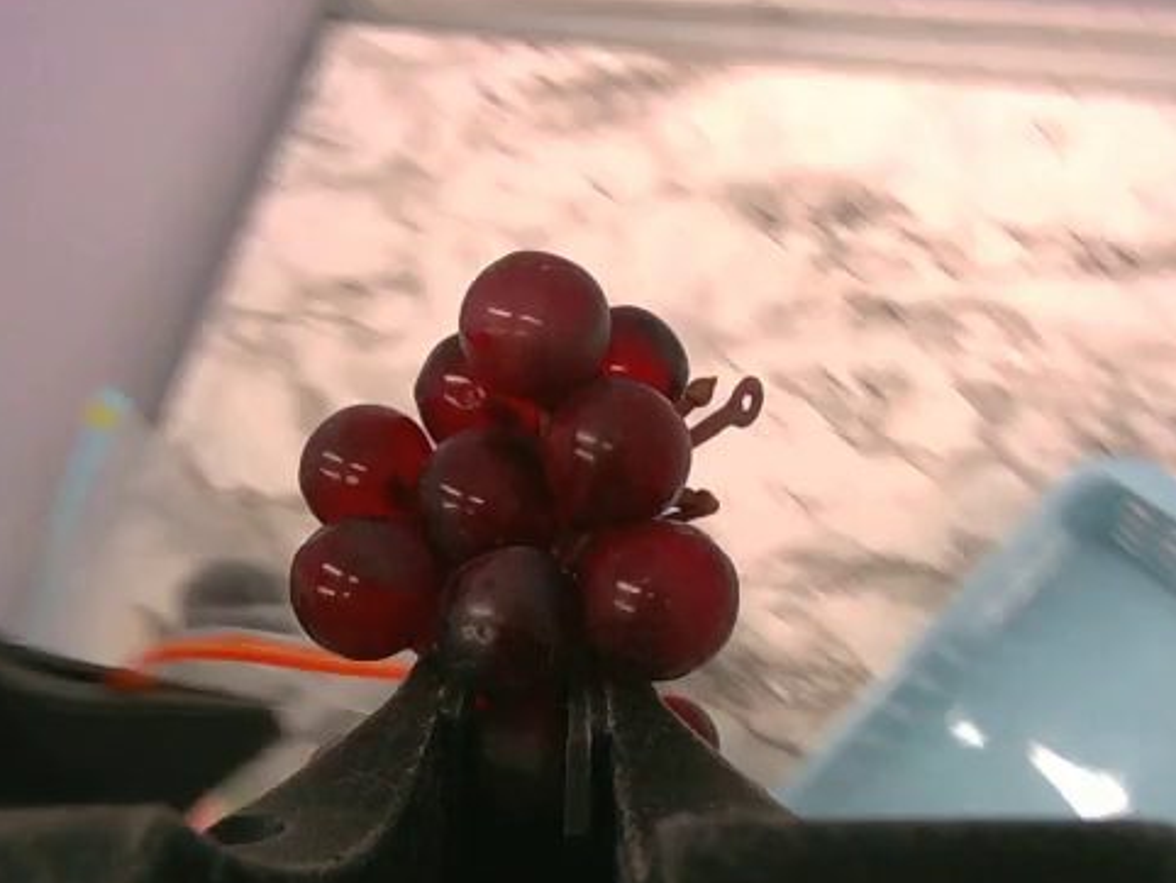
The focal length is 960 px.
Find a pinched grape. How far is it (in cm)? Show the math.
Location: (657, 581)
Endpoints: (650, 522), (672, 677)
Size in the image = sqrt((672 - 650)^2 + (677 - 522)^2) = 157 px
Physical size ≈ 1.9 cm
Distance = focal length * physical size / size in the image = 960 * 1.9 / 157 = 11.6 cm
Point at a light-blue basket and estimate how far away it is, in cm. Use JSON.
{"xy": [1145, 659], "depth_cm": 37.2}
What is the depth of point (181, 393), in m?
0.655
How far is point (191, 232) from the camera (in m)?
0.668
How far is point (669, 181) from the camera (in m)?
0.519
